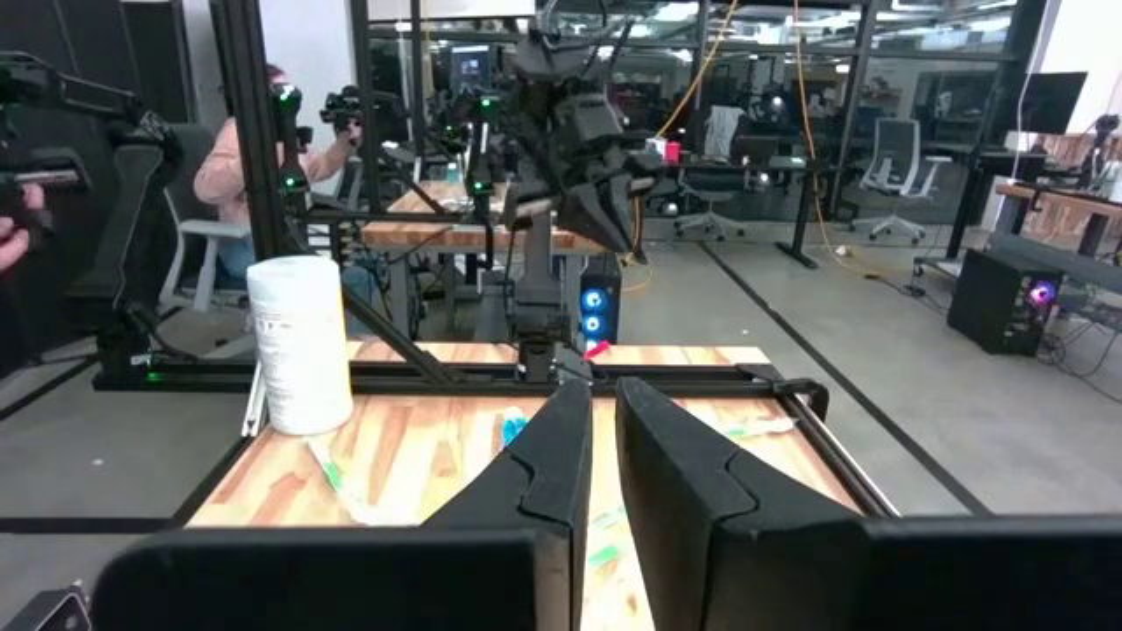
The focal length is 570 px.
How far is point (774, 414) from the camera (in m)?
0.812
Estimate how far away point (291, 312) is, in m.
0.672
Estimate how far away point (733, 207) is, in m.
4.729
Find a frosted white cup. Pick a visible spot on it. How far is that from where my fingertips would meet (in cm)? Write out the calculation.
Where the fingertips would meet: pixel (609, 410), depth ≈ 10.9 cm
Frosted white cup: pixel (298, 342), depth ≈ 68.7 cm
Ahead = object depth − fingertip depth = 68.7 − 10.9 = 57.8 cm
Right of the fingertips ≈ -31.8 cm
Down from the fingertips ≈ 1.8 cm
Total distance = √(ahead² + right² + down²) = √(57.8² + (-31.8)² + 1.8²) = 66.0 cm
